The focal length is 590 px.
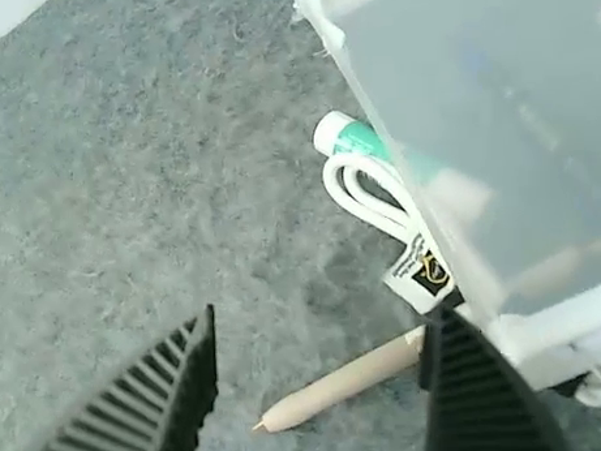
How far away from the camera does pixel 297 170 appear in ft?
0.886

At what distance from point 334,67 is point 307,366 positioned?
14.4 centimetres

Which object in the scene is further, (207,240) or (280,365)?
(207,240)

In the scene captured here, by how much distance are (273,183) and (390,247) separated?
0.066 meters

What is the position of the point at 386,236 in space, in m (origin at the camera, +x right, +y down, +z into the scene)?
(0.035, 0.005, 0.241)

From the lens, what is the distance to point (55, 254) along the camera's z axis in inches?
12.09

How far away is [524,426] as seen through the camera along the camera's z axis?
0.088m

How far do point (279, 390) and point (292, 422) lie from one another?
0.014 m

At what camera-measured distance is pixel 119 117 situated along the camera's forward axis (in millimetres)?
330

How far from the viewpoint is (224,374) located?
9.58 inches

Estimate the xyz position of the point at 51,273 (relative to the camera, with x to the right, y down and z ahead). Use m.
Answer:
(-0.130, 0.025, 0.303)

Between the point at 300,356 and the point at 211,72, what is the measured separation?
6.49 inches

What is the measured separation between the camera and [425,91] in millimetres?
243

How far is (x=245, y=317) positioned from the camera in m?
0.250

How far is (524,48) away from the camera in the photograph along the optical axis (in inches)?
9.56

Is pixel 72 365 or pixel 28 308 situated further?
pixel 28 308

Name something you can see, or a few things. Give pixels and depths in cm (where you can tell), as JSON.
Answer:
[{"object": "cord", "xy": [365, 192]}, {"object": "pencil", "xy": [339, 391], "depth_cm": 22.0}, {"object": "green-capped tube", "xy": [356, 141]}]

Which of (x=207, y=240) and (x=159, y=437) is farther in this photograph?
(x=207, y=240)
